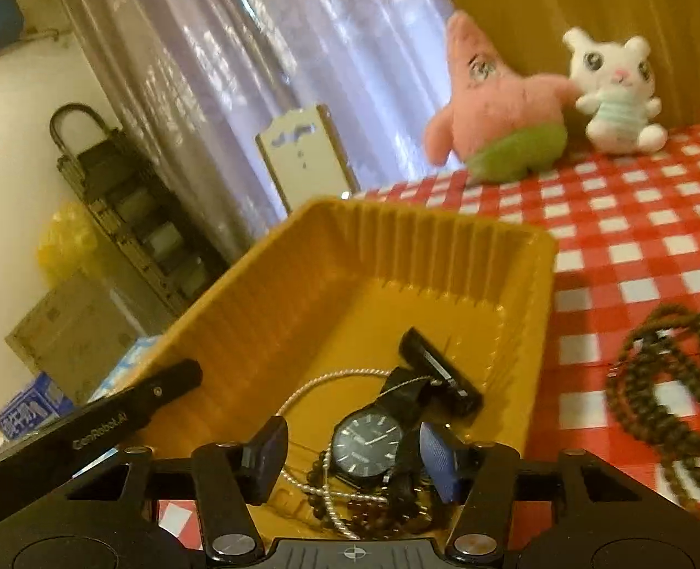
Which of the spot at pixel <79, 120> and the spot at pixel <413, 121> is the camera farther from? -> spot at pixel <79, 120>
Could you figure out which of the spot at pixel <666, 405> and the spot at pixel <508, 107> is farther away? -> spot at pixel <508, 107>
Which one's further back, the spot at pixel <633, 384> or the spot at pixel <349, 108>? -> spot at pixel <349, 108>
Is distance camera to the spot at pixel <55, 302> smaller than 90 centimeters? Answer yes or no. -> no
How much is the distance from the spot at pixel <79, 120> to the spot at pixel <349, 108>, in centimetres? Just the number. -> 157
